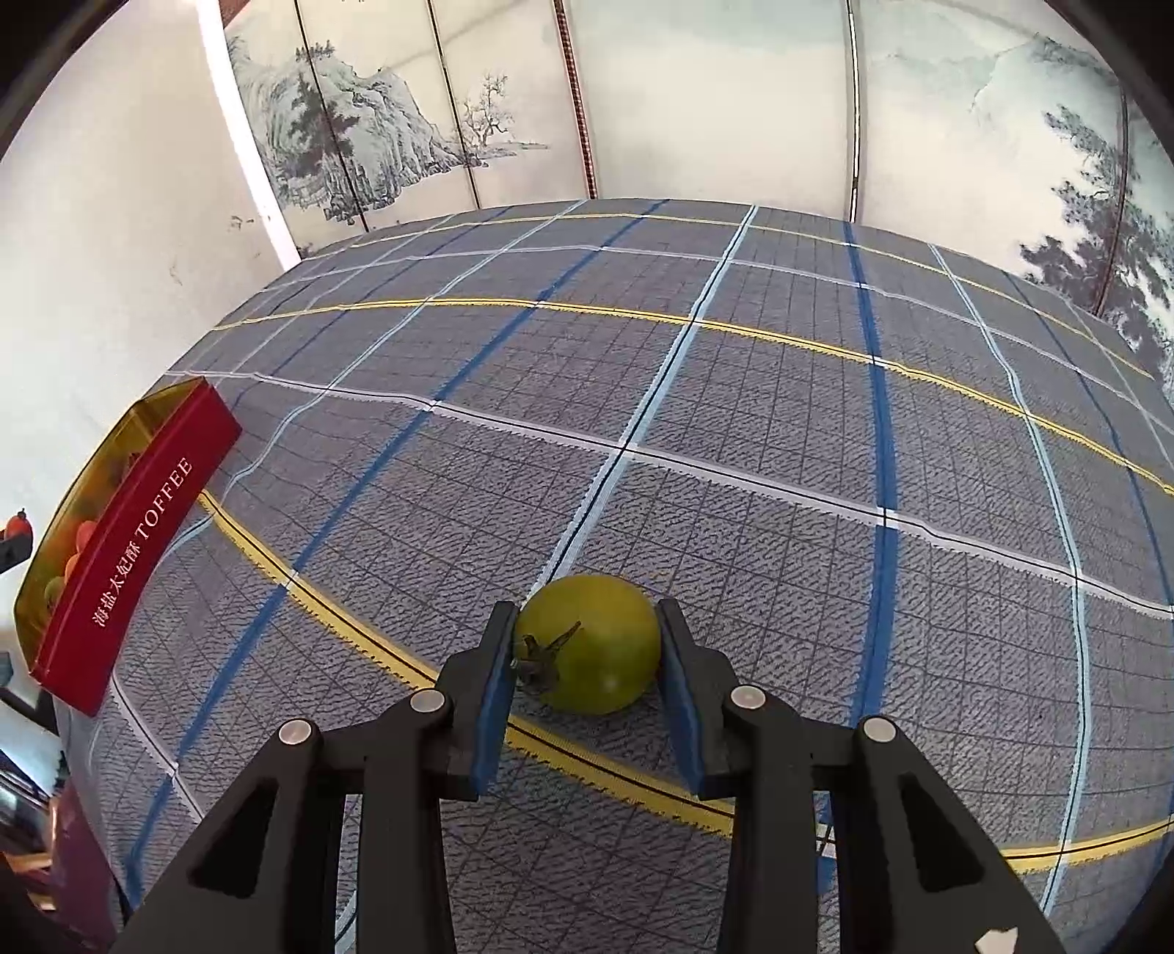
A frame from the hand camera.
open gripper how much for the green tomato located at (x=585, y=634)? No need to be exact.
Something like 3 centimetres.
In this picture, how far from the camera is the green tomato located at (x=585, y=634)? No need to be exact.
That's 9 centimetres.
